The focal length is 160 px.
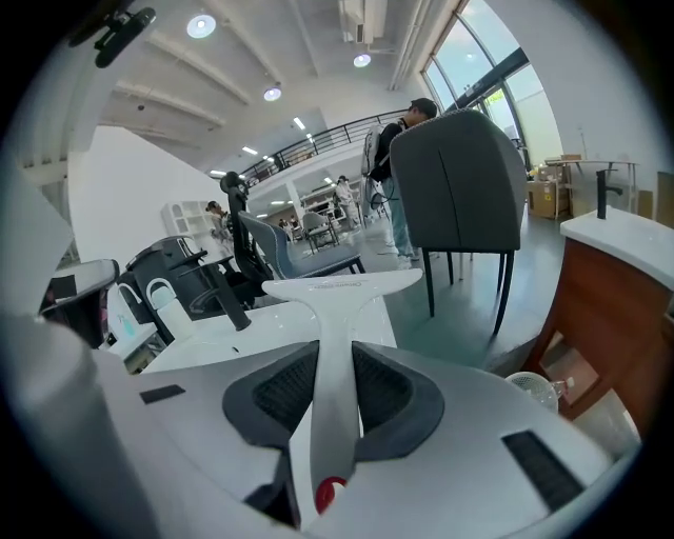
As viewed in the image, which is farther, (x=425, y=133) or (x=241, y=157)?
(x=241, y=157)

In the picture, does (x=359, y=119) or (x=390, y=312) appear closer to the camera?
(x=390, y=312)

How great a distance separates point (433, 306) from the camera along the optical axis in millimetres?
737

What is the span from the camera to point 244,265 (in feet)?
2.846

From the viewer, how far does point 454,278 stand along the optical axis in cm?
95.1

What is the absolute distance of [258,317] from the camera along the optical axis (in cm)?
37.8

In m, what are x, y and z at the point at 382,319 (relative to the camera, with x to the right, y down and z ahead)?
(0.075, 0.089, 0.250)

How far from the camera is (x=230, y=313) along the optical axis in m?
0.335

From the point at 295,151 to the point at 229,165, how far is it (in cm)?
251.6

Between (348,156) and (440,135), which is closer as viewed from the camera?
(440,135)

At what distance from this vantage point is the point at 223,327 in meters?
0.377

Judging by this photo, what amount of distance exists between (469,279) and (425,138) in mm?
948

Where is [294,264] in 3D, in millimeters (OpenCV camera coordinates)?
(-243, -7, 878)

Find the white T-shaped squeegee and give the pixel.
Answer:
(334, 316)

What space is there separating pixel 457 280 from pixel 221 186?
161.7 centimetres

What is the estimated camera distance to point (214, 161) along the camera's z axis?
4216 mm

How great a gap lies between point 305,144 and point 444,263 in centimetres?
575.4

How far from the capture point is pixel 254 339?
0.305 meters
